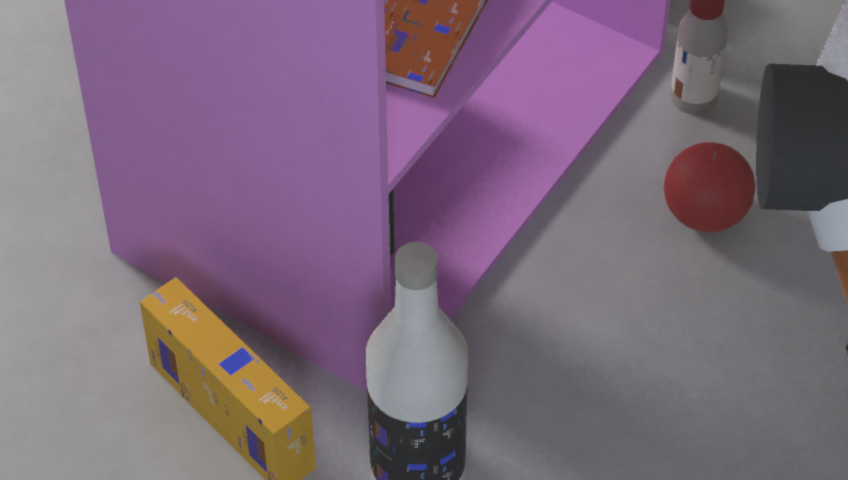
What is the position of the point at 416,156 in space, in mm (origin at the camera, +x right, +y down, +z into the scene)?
(-6, -62, 1661)

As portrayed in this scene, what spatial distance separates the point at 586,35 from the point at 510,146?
0.156 metres

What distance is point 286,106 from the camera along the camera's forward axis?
1.622 metres

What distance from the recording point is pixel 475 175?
6.512 feet

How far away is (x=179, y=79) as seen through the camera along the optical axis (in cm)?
168.0

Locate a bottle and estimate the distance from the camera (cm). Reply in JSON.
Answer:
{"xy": [699, 57], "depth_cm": 198.1}

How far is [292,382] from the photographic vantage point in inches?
73.24

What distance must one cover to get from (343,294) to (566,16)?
1.539 feet

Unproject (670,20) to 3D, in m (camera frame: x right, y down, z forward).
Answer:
(0.234, -0.209, 2.115)

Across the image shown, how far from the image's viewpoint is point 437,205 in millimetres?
1964

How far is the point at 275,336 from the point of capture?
73.96 inches

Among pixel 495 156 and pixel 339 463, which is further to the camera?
pixel 495 156

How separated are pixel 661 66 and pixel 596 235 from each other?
212 mm

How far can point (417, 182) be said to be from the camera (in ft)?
6.496

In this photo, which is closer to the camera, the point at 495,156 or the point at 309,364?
the point at 309,364

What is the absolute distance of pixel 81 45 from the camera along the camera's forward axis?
68.04 inches

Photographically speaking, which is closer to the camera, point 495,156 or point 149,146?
point 149,146

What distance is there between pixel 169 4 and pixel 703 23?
55.0 centimetres
